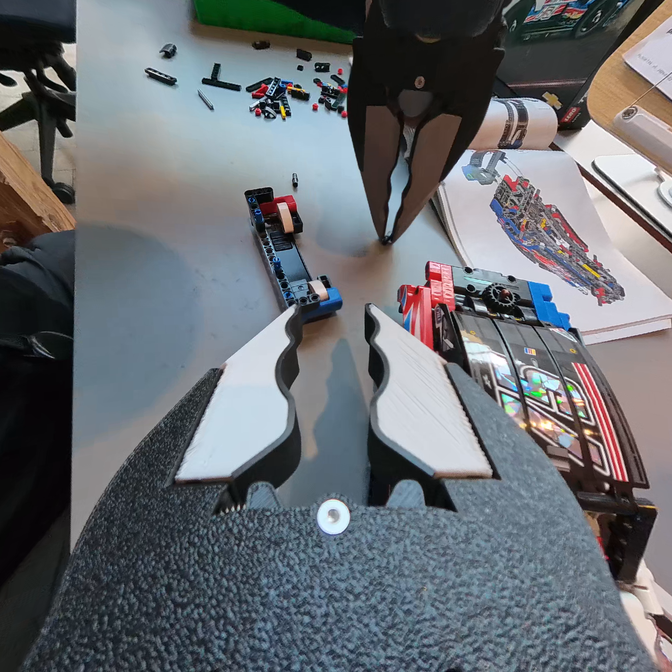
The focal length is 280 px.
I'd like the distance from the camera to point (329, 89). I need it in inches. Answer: It's roughly 15.2 in from the lens.
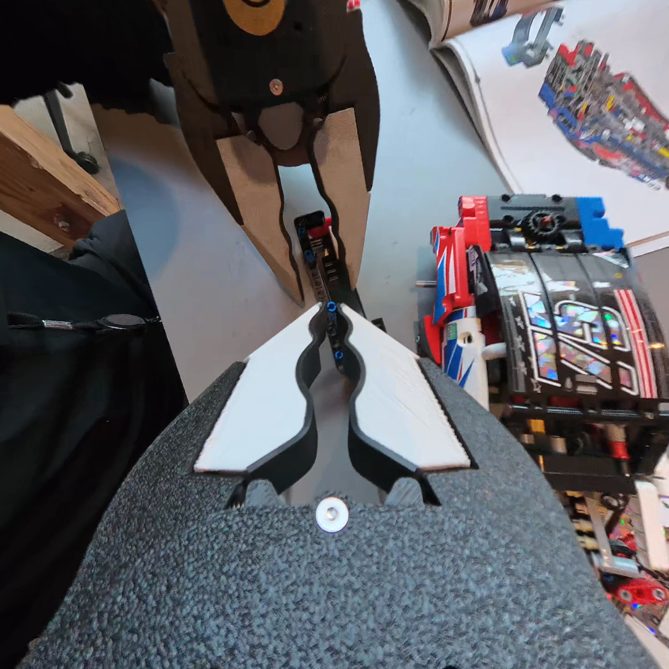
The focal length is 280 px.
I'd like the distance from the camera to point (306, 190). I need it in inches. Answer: It's roughly 9.9 in from the lens.
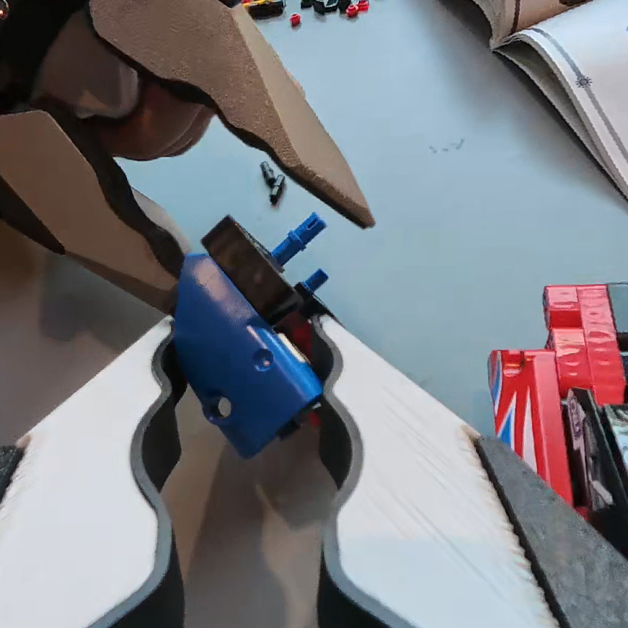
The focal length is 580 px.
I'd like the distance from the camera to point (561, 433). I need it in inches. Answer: It's roughly 6.1 in from the lens.
